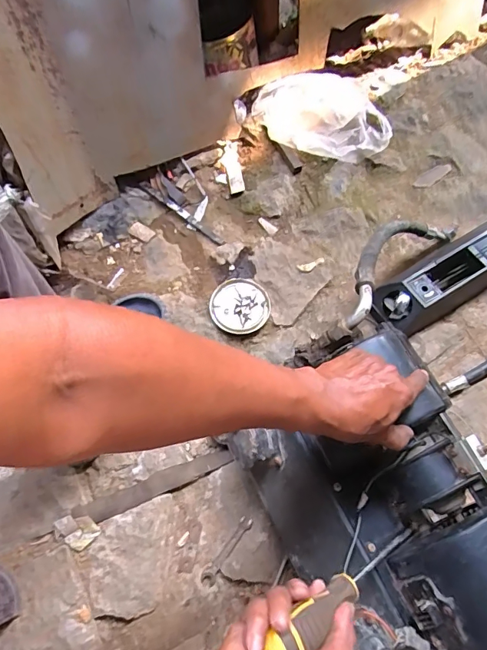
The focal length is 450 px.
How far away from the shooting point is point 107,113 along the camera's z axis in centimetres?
79.4

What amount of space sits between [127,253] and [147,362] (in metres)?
0.643

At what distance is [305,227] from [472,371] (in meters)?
0.391

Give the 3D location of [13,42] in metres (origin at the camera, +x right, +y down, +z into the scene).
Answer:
(-0.327, -0.401, 0.637)

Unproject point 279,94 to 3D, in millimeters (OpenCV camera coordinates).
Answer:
(71, -459, 893)

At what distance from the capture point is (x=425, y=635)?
43.5cm

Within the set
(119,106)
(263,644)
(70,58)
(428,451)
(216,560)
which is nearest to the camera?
(263,644)

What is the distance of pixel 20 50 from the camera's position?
650mm

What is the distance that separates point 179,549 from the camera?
0.655 m

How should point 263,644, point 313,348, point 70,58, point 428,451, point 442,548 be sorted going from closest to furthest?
point 263,644 → point 442,548 → point 428,451 → point 313,348 → point 70,58

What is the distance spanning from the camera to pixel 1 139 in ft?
2.218

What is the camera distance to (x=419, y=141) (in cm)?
93.8

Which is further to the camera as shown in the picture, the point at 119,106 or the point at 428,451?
the point at 119,106

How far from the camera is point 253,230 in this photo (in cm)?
87.2

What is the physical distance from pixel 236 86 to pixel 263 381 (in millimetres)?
755

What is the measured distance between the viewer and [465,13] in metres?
1.050

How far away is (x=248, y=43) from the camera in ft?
3.017

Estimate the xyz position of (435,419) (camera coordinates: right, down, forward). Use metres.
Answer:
(0.209, 0.102, 0.487)

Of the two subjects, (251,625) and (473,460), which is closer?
(251,625)

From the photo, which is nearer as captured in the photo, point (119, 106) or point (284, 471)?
point (284, 471)

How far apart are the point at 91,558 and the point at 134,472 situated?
128 mm

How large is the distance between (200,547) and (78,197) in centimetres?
63.0

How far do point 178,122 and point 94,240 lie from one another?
27.9 centimetres
